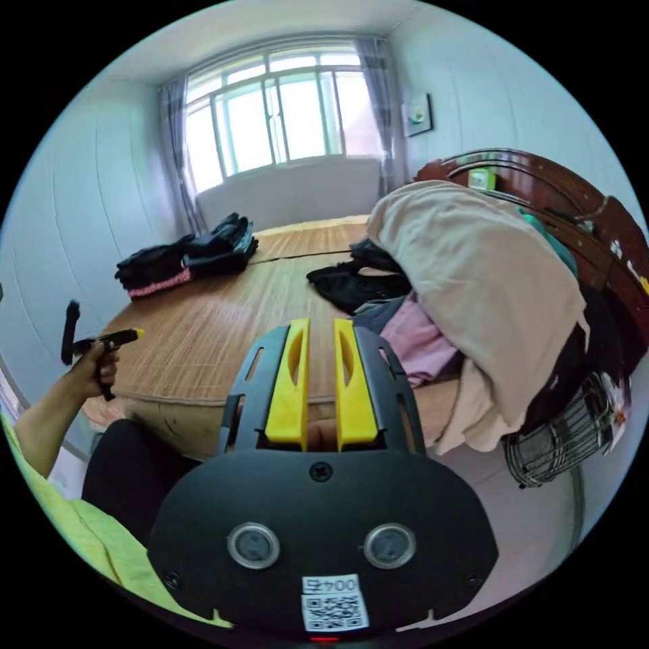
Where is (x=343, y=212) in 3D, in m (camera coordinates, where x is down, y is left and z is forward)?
(-1.385, -0.204, 1.993)

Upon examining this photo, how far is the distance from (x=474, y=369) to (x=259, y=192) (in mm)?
2489

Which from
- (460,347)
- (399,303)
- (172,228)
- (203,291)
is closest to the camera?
(460,347)

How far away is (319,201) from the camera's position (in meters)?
1.910

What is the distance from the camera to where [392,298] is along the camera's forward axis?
19.17 inches

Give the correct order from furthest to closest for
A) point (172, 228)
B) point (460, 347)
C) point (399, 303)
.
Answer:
1. point (172, 228)
2. point (399, 303)
3. point (460, 347)

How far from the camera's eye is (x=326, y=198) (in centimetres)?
189.3

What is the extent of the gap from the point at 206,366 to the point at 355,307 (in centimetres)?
38.5

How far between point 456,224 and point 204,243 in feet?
3.107

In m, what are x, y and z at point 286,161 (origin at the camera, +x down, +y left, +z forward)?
(-1.928, 0.456, 1.630)

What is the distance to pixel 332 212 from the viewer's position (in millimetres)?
1990

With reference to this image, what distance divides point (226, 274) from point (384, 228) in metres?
0.720

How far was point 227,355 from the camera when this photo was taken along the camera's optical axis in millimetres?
396

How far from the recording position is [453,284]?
29.1 cm

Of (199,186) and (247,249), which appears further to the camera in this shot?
(199,186)

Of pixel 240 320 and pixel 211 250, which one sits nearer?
pixel 240 320

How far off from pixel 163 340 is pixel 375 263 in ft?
2.415

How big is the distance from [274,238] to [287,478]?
1.393m

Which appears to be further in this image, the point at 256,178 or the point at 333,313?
the point at 256,178

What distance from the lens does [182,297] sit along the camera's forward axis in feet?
2.280

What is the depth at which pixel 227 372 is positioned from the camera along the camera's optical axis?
357mm

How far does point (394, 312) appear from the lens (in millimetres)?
396

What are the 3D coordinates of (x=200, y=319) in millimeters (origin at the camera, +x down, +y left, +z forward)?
(-32, 410, 536)
